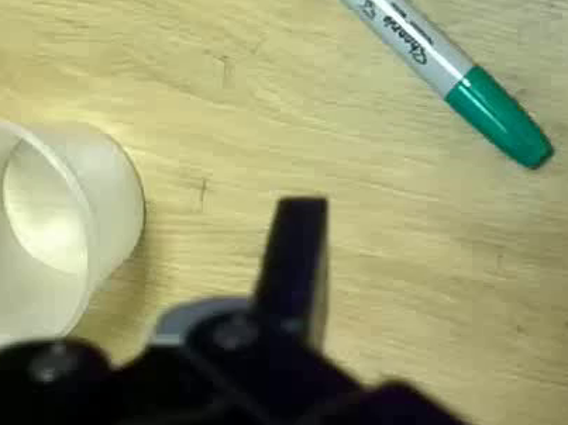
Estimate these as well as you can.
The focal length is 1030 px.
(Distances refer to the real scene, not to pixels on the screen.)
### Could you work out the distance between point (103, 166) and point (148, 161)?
Roughly 3.2 centimetres in a straight line.

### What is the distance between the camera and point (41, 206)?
Roughly 55.9 centimetres.

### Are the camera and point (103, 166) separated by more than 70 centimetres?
no

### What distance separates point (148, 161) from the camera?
It's roughly 53.8 centimetres from the lens.

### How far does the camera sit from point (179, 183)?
Point (179, 183) sits about 53.4 centimetres away.

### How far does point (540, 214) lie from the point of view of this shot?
I'd say 47.2 centimetres.

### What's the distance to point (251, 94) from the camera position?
50.8 centimetres from the camera.

